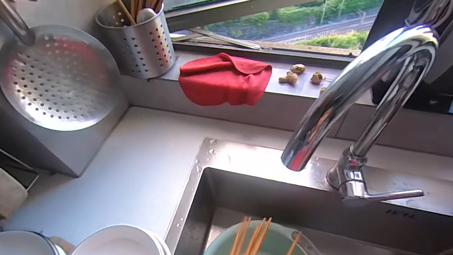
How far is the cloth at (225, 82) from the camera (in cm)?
52.5
